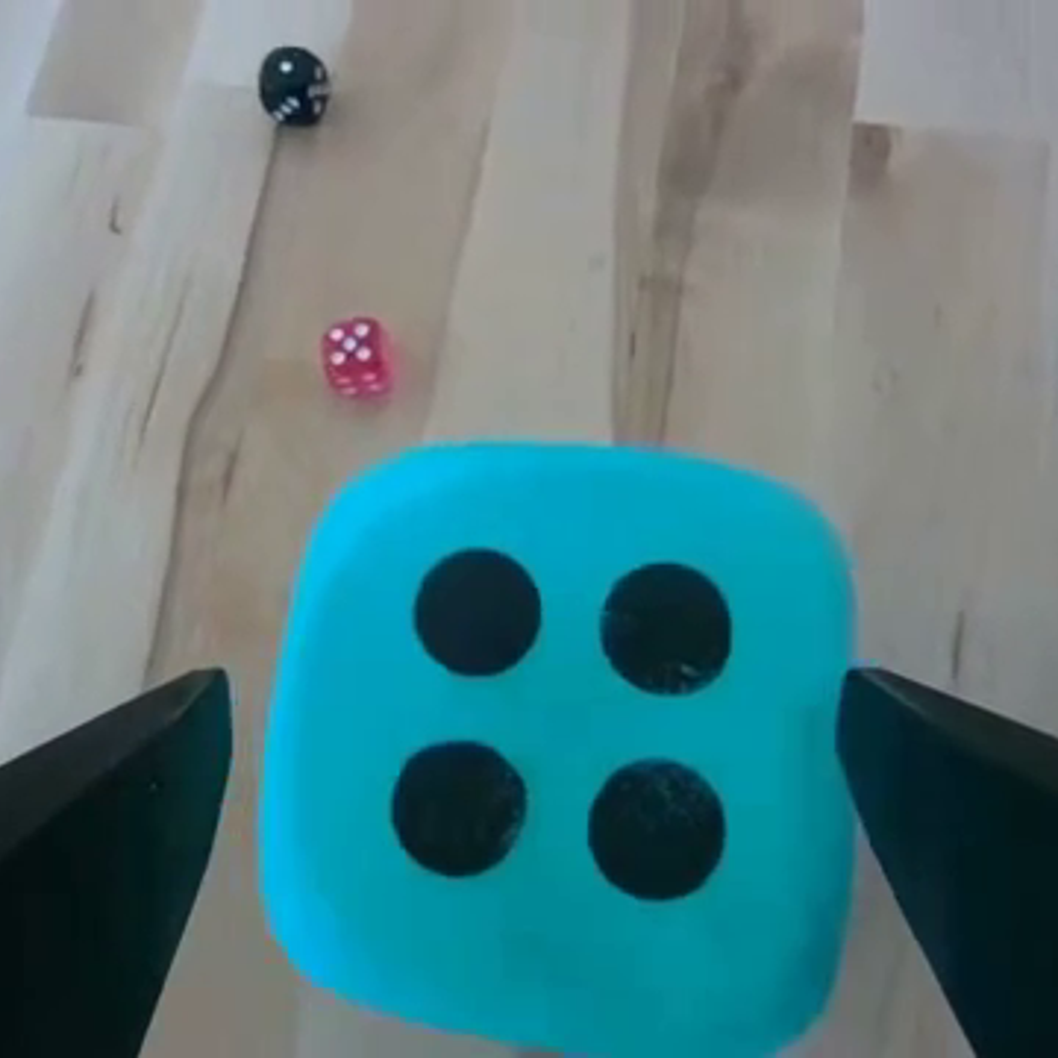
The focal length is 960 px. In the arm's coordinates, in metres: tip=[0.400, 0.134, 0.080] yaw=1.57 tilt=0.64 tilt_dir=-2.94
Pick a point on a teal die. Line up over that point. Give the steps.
Teal die: at (556, 745)
Where the gripper would land: (550, 715)
Gap right in the picture ≈ 0.000 m
Gap up in the picture ≈ -0.004 m
Picture right, in the arm's axes = (cos(yaw), sin(yaw)) = (cos(1.57), sin(1.57)) = (0.001, 1.000)
Picture up, in the arm's axes = (-sin(yaw), cos(yaw)) = (-1.000, 0.001)
Move = gap right × picture right + gap up × picture up = 0.000 × (0.001, 1.000) + (-0.004) × (-1.000, 0.001) = (0.004, 0.000) m
Goal = tip + move = (0.400, 0.134) + (0.004, 0.000) = (0.404, 0.134) m
Distance to move = √(0.004² + 0.000²) = 0.004 m
Lined up to begin with (within 0.02 m)? 0.004 < 0.02, so yes
